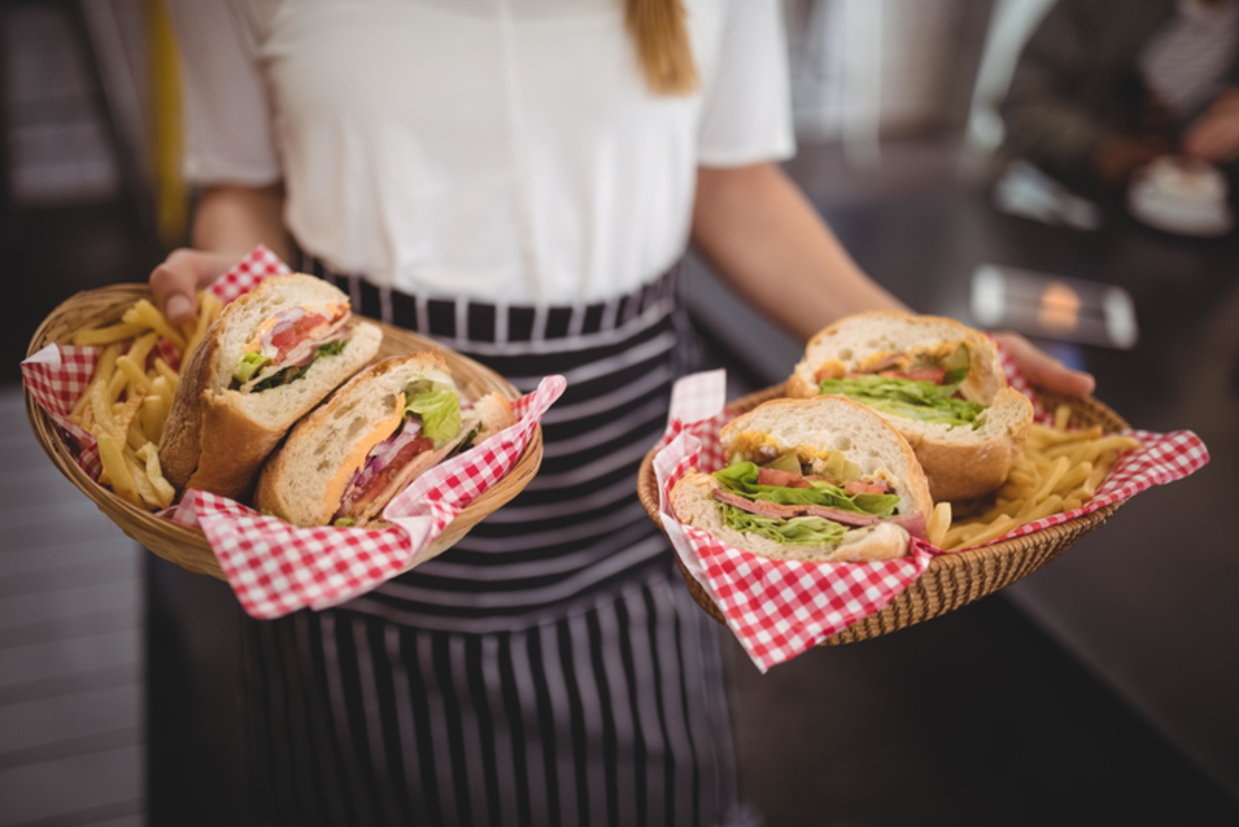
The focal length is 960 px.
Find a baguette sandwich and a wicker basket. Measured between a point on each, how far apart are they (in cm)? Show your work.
Baguette sandwich: at (375, 442), depth ≈ 44.1 cm
Wicker basket: at (192, 541), depth ≈ 40.2 cm
Difference in the image plane ≈ 7.8 cm
Depth difference = 44.1 - 40.2 = 3.9 cm
Total distance = sqrt(difference in the image plane^2 + depth difference^2) = sqrt(7.8^2 + 3.9^2) = 8.7 cm
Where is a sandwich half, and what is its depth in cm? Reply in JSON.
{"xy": [810, 483], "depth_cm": 44.0}
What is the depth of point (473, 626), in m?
0.60
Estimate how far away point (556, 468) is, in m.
0.61
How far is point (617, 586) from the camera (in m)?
0.64
